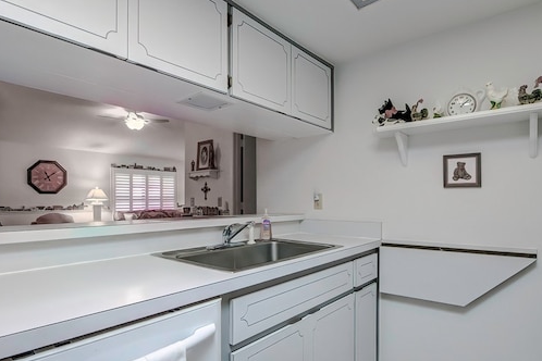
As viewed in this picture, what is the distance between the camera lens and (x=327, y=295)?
1.47m

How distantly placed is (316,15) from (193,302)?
152 cm

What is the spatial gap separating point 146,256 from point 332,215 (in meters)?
1.32

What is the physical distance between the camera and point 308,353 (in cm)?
134

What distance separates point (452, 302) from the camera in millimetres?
1675

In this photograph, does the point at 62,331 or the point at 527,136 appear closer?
the point at 62,331

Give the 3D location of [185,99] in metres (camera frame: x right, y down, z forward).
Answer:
(-0.42, -0.39, 1.55)

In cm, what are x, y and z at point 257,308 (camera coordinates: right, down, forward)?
(-5, 48, 113)

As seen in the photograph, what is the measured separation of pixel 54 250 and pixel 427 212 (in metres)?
1.91

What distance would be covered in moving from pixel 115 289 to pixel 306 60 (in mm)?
1715

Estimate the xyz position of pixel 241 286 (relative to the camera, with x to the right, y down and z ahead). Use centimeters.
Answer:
(-10, 37, 105)

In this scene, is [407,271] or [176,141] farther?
[176,141]

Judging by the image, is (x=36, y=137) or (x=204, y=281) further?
(x=36, y=137)

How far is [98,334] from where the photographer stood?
0.73 m

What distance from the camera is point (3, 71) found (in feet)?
3.97

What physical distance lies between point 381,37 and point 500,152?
95 centimetres

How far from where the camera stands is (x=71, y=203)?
611 cm

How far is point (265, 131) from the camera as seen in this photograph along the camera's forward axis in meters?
2.24

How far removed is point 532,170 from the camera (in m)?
1.56

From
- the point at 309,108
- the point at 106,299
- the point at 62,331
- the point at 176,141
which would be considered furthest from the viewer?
the point at 176,141

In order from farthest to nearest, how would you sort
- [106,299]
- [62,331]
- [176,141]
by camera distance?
[176,141] → [106,299] → [62,331]

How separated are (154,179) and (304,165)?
5938 millimetres

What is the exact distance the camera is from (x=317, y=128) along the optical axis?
2172 millimetres
